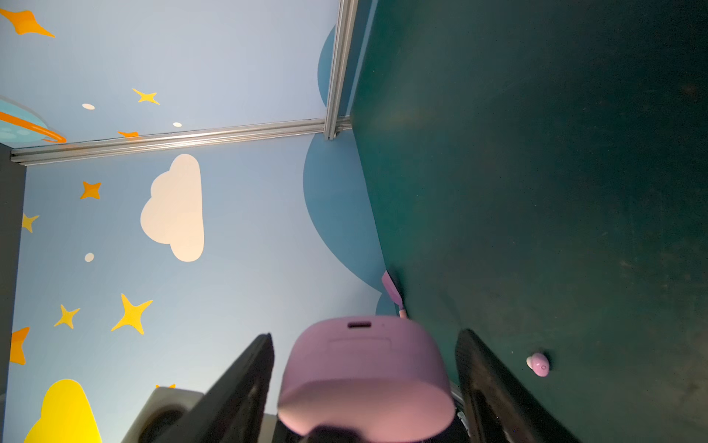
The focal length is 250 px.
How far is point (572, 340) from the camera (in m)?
0.24
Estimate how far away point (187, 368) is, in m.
0.63
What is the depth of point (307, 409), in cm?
7.7
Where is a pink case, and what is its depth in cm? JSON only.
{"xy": [365, 377], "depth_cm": 6.7}
